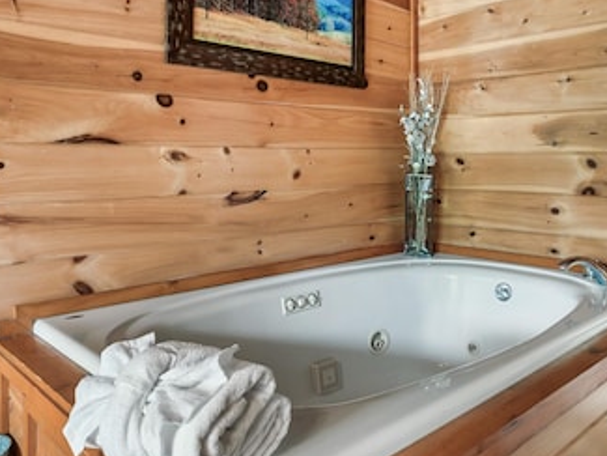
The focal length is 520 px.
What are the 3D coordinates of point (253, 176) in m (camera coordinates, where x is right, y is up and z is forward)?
(-0.17, 0.19, 1.88)

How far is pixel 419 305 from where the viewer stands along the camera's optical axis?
1.99 metres

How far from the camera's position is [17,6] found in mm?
1413

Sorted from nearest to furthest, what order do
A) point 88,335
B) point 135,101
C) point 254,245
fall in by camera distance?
point 88,335, point 135,101, point 254,245

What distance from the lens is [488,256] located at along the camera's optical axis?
2.14 metres

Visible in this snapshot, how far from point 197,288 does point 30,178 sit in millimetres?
561

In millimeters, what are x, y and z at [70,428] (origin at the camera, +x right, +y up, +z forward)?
(-349, -301, 891)

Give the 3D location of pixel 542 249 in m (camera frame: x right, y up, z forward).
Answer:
(0.96, -0.08, 2.00)

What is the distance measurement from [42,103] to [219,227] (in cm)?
64

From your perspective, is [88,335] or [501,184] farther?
[501,184]

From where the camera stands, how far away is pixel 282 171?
195cm

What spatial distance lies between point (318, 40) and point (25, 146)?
1.07 meters

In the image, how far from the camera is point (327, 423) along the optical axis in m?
0.80

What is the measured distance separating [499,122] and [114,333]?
162 centimetres

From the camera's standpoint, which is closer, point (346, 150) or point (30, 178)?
point (30, 178)

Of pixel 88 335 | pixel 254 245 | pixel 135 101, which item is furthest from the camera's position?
pixel 254 245

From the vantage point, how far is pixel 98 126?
61.5 inches

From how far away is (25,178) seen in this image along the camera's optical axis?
1.48 meters

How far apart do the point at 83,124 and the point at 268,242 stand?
73cm

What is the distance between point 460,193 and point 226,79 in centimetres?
114

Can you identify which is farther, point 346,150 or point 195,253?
point 346,150

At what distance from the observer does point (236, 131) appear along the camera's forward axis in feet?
5.97

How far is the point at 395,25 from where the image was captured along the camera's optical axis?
2266 mm
